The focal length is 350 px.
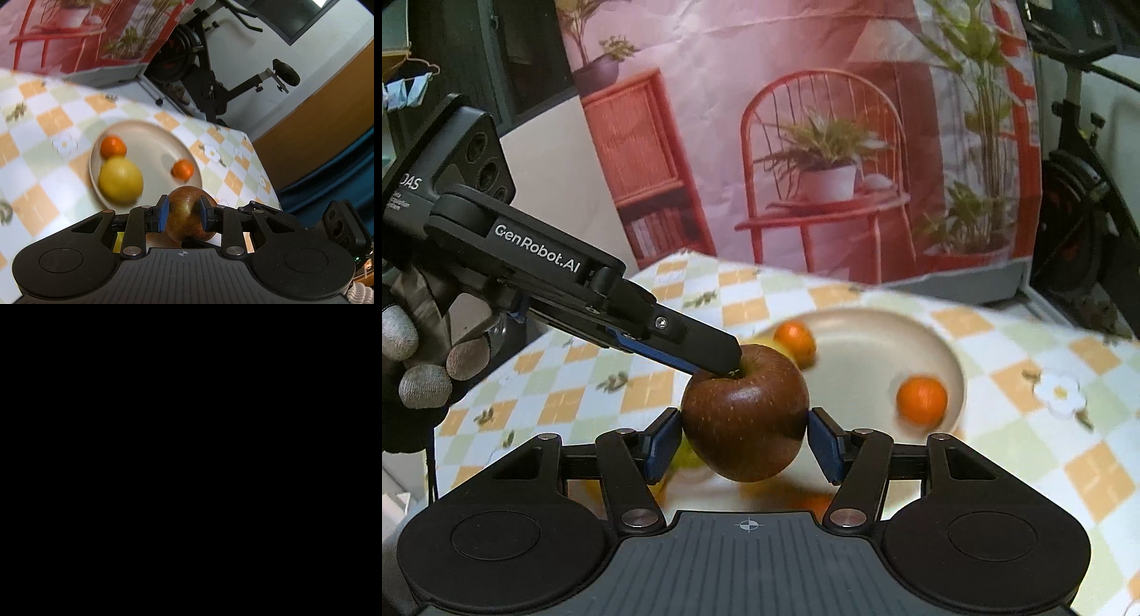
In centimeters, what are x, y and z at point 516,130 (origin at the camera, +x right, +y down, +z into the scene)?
(-80.0, -70.3, 89.8)

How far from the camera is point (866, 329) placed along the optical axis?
0.32m

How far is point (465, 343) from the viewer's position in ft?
0.41

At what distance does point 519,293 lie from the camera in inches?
5.19

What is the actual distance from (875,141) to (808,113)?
0.18 metres

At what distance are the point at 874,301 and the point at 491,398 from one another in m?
0.51

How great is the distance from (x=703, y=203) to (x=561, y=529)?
0.83m

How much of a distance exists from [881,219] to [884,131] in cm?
23.1

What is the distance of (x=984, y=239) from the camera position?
85.1cm

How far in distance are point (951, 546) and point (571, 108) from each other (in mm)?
1284

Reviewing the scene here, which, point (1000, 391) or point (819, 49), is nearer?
point (1000, 391)

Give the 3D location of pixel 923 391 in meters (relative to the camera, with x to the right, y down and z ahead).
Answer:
(0.121, 0.041, 0.215)

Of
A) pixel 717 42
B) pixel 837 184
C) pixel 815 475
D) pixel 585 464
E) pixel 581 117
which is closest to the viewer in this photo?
pixel 585 464

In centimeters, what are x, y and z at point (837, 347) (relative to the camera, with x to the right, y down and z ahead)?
(8.5, 1.5, 31.5)

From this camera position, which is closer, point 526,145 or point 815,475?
point 815,475

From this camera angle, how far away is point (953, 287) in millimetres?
951

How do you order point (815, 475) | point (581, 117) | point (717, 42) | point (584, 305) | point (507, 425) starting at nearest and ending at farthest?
point (584, 305) < point (815, 475) < point (507, 425) < point (717, 42) < point (581, 117)

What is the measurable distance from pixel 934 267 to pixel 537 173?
52.23 inches

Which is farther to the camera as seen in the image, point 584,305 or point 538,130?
point 538,130

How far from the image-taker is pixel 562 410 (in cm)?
34.1

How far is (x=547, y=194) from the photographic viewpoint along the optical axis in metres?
1.04

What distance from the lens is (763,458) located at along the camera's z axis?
4.98 inches

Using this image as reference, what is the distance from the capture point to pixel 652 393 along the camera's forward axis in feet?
1.10
